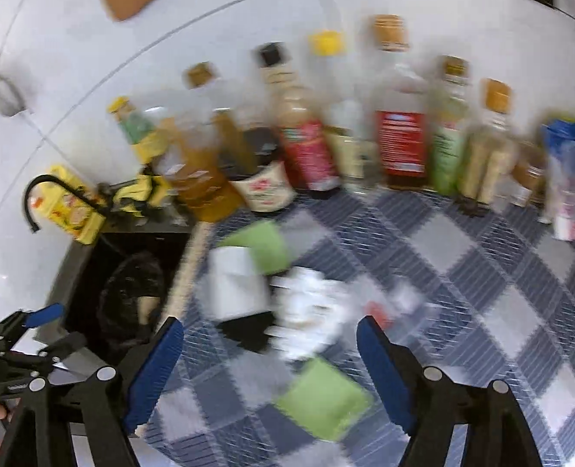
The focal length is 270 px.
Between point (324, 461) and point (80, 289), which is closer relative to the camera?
point (324, 461)

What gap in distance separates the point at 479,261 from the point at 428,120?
192 millimetres

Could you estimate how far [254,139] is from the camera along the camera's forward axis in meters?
0.368

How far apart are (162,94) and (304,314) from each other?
16.15 inches

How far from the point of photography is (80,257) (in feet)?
2.029

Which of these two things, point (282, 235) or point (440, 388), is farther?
point (282, 235)

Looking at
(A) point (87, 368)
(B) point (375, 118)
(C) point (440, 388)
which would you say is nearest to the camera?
(C) point (440, 388)

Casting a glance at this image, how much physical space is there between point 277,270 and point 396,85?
0.289 metres

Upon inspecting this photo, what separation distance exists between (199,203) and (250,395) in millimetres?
311

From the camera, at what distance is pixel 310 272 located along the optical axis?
290 mm

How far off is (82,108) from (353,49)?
1.790 ft

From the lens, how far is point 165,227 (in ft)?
1.717

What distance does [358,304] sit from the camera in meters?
0.316

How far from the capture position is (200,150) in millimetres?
365

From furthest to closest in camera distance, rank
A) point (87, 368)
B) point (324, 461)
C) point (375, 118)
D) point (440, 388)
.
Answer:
point (87, 368)
point (375, 118)
point (324, 461)
point (440, 388)

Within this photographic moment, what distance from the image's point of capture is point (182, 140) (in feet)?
1.101

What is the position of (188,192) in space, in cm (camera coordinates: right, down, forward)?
(-16.1, -6.9, 41.1)

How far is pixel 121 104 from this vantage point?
1.132ft

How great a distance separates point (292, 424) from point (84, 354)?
0.487m

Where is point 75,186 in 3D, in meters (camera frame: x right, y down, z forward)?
(-0.595, -0.148, 0.570)

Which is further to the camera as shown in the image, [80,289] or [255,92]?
[80,289]

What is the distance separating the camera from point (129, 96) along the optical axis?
37.9 cm

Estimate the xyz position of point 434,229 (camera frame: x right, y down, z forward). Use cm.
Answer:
(20.7, -0.8, 33.2)
